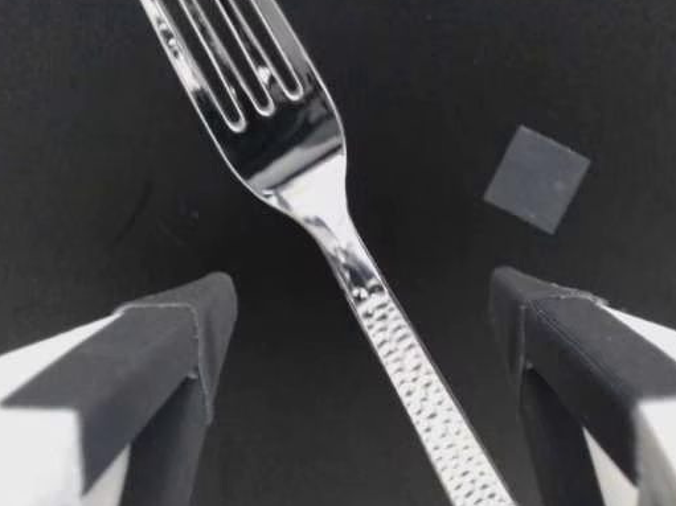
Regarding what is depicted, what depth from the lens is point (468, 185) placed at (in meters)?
0.18

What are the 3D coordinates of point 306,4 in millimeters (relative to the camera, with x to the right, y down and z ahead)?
(-6, -50, 171)

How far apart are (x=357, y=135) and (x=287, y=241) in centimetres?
2.7

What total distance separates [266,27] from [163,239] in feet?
0.16

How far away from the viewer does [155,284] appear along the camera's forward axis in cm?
18.2

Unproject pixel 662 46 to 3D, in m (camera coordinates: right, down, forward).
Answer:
(0.069, -0.044, 0.178)

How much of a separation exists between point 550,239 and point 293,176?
0.193 ft

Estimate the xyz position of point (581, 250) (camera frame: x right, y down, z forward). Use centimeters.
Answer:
(5.4, -0.1, 18.7)

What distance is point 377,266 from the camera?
18.5 cm

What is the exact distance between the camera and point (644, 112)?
0.18 metres

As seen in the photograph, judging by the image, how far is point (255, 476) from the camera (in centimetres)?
19.4

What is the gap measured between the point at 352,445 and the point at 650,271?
0.08 m

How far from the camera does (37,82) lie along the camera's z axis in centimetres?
17.1

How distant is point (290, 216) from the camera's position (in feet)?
0.59

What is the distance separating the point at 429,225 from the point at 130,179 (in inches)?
2.51

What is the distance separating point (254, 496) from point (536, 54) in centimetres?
11.7

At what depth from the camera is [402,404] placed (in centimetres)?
19.2

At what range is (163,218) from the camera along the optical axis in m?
0.18
